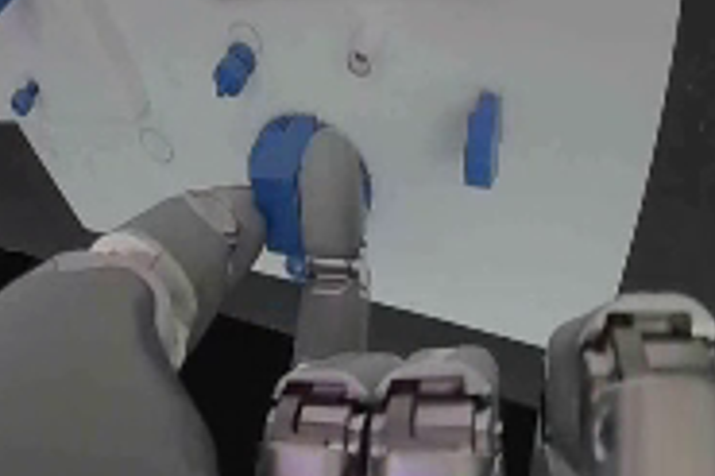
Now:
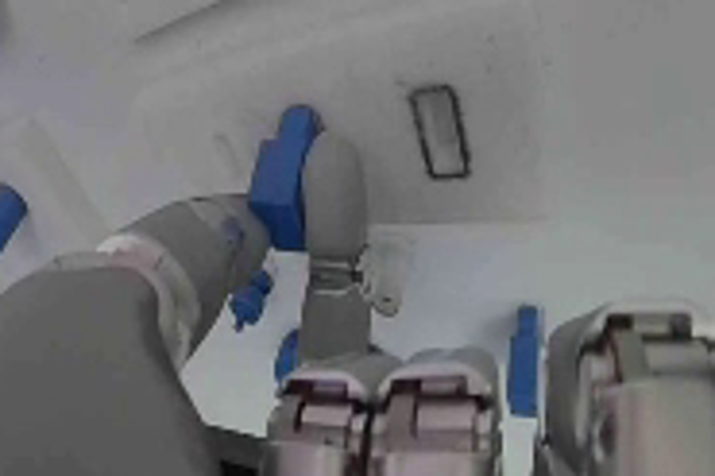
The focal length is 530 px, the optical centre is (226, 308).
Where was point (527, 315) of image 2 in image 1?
[488, 101]
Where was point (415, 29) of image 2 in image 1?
out of view
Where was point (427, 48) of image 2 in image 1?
out of view
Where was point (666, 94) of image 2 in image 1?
out of view
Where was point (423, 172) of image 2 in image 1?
out of view
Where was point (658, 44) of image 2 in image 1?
out of view
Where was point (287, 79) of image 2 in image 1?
out of view
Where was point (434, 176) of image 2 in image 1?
out of view
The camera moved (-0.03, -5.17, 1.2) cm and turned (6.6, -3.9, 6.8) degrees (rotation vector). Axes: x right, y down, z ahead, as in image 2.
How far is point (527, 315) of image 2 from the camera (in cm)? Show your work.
In image 1: (488, 101)
Lens distortion: too large to triangulate
Depth: about 14.9 cm
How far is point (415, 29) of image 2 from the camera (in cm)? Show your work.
In image 1: out of view, so can't triangulate
Depth: about 10.3 cm
